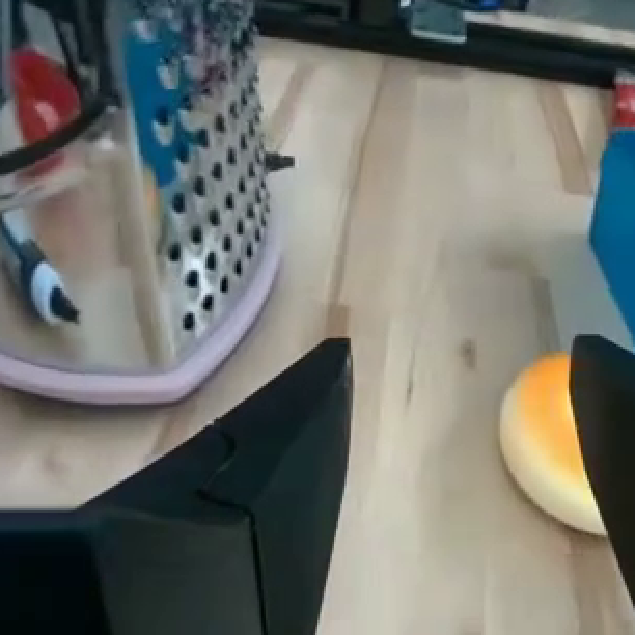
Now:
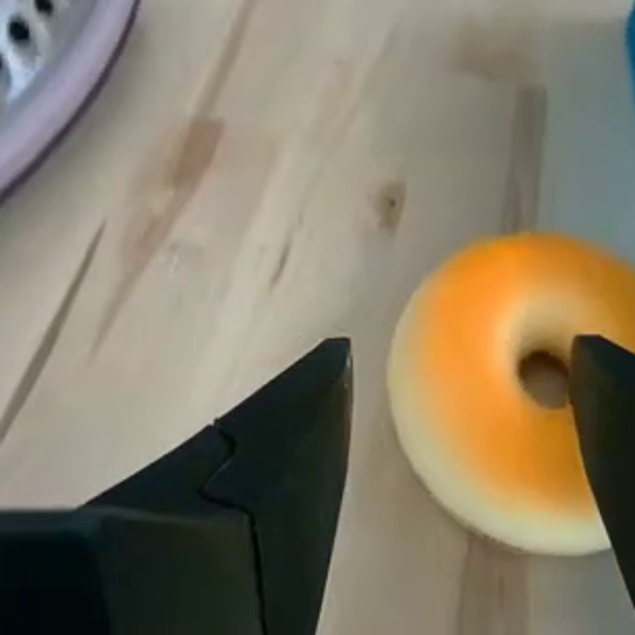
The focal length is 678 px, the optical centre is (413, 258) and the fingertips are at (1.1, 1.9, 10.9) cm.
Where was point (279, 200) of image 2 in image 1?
[397, 349]
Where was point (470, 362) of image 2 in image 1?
[551, 419]
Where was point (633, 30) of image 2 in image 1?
[595, 239]
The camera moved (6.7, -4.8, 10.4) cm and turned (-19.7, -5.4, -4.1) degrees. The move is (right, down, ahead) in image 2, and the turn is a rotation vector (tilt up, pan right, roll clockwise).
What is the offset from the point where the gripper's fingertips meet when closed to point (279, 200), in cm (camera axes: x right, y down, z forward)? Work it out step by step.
Same point in image 1: (397, 349)
Lens distortion: small
With the camera's turn undone = (397, 349) rotated by (19.7, 5.4, 4.1) degrees = (464, 114)
Shift in x = 464 − 279 = 185 px
Pixels from centre = 464 − 413 = 51 px
Depth = (focal length × move right − pixels from centre × move ahead) / shift = (678 × 6.7 − 51 × 10.4) / 185 = (4542.6 − 530.4) / 185 = 4012.2 / 185 = 21.7 cm
Right of the camera = (x − centre x) × depth / focal length = (279 − 413) × 21.7 / 678 = -4.3 cm
Down from the camera = (y − centre y) × depth / focal length = (200 − 258) × 21.7 / 678 = -1.9 cm
From the fingertips = (right, down, depth) − fingertips = (-4.3, -1.9, 21.7) − (1.1, 1.9, 10.9) = (-5.4, -3.8, 10.8) cm
Between the fingers? no
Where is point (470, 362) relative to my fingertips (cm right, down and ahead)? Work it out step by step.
Same point in image 1: (551, 419)
Lens distortion: small
With the camera's turn undone = (551, 419) rotated by (19.7, 5.4, 4.1) degrees = (612, 195)
Shift in y = 195 − 362 = -167 px
Pixels from centre = 195 − 258 = -63 px
Depth = (focal length × move down − pixels from centre × move ahead) / shift = (678 × (-4.8) − (-63) × 10.4) / (-167) = (-3254.4 − (-655.2)) / (-167) = -2599.2 / (-167) = 15.6 cm
Right of the camera = (x − centre x) × depth / focal length = (470 − 413) × 15.6 / 678 = 1.3 cm
Down from the camera = (y − centre y) × depth / focal length = (362 − 258) × 15.6 / 678 = 2.4 cm
From the fingertips = (right, down, depth) − fingertips = (1.3, 2.4, 15.6) − (1.1, 1.9, 10.9) = (0.2, 0.5, 4.7) cm
Between the fingers? no
